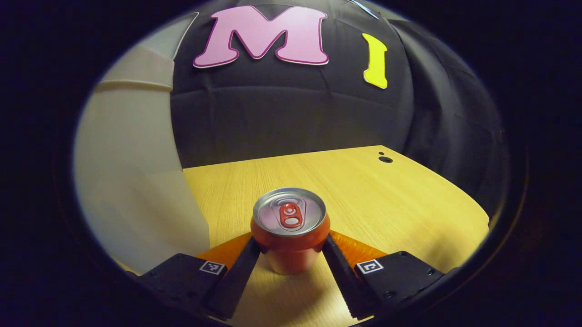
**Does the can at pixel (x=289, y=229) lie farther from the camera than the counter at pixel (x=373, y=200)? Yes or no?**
No

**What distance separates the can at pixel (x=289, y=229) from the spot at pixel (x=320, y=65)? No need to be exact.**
~44 centimetres

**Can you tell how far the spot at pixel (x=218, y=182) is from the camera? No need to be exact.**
35 centimetres or so.

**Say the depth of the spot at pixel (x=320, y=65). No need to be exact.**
30 centimetres from the camera.

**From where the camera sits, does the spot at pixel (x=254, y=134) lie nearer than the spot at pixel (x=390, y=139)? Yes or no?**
Yes

